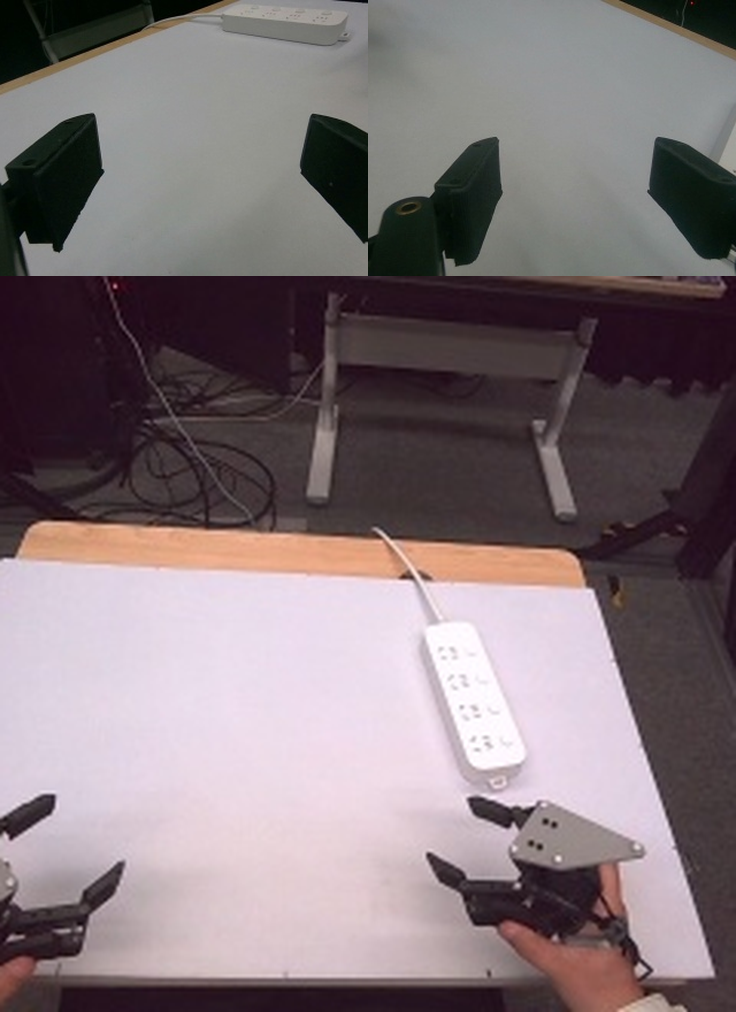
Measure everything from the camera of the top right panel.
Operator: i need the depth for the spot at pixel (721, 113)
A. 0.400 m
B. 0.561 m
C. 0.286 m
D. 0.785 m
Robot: C. 0.286 m
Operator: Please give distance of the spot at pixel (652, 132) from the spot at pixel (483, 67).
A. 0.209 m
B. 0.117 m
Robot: A. 0.209 m
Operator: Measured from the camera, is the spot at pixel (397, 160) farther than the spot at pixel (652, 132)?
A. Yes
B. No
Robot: B. No
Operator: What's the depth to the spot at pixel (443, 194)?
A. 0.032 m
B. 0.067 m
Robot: B. 0.067 m
